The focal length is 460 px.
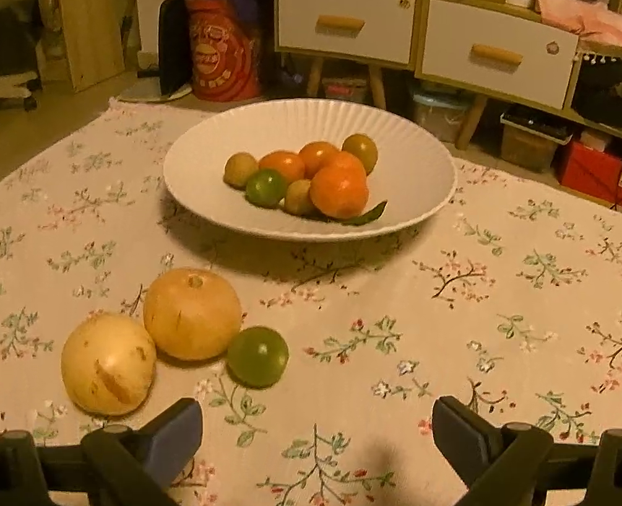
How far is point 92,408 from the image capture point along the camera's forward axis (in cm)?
19.1

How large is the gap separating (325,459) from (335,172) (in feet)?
0.591

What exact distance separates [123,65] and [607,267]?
201.6 cm

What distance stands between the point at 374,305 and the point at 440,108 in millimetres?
1010

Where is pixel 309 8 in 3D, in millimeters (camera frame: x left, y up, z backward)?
(5, 643, -1090)

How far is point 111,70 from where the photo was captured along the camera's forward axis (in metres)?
1.746

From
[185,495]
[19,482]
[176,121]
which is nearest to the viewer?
[19,482]

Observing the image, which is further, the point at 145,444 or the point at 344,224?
the point at 344,224

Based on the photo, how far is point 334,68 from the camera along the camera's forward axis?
1215mm

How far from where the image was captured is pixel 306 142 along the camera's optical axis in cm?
39.7

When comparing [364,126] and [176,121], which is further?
[176,121]

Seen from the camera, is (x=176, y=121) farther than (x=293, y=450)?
Yes

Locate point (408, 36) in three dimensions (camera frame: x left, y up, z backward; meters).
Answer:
(-0.237, 0.540, -1.033)

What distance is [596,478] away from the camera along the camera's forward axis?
0.060 meters

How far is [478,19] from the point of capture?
929mm

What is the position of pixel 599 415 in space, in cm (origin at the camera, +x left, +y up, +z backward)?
(-15.6, -8.4, -20.1)

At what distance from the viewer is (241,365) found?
0.218m

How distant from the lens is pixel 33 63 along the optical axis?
5.404ft

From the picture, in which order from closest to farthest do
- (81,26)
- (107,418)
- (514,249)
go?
(107,418) < (514,249) < (81,26)

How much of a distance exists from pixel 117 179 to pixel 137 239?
91 mm

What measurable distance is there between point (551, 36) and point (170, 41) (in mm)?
1076

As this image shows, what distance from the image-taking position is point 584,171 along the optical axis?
3.315ft

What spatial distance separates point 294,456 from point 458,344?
0.365ft
